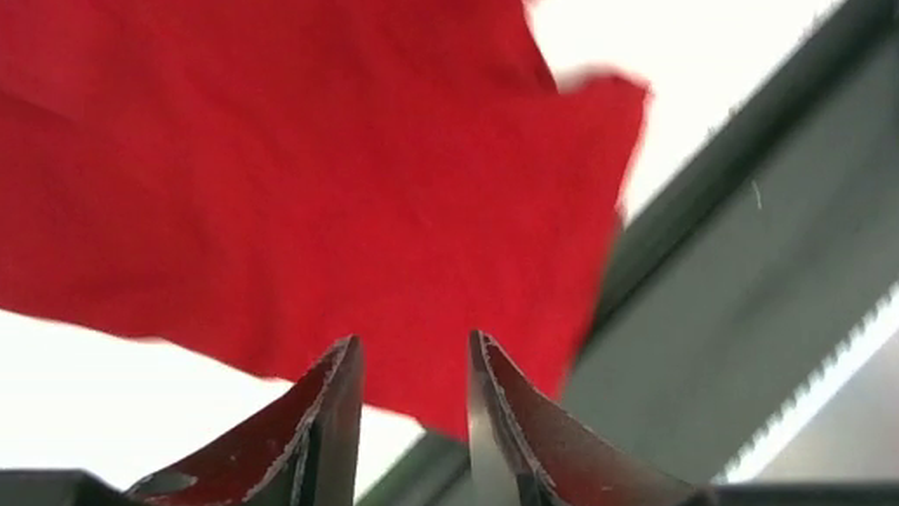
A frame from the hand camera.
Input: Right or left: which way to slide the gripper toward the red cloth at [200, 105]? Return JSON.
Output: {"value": "left"}
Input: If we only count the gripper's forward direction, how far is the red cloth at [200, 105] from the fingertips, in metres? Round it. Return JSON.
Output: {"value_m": 0.14}
